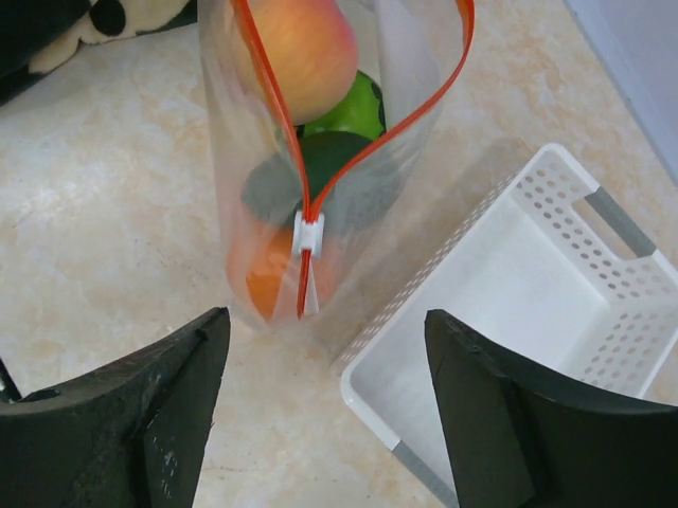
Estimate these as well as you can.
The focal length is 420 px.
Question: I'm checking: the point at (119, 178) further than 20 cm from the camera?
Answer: Yes.

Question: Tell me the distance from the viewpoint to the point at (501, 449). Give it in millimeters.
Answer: It's roughly 83 mm from the lens.

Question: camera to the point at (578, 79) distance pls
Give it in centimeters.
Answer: The camera is 50.2 cm from the point at (578, 79).

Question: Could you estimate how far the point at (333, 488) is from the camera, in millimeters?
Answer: The point at (333, 488) sits about 356 mm away.

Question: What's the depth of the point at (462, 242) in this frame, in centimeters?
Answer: I'd say 33.2 cm.

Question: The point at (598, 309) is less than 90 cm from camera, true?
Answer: Yes.

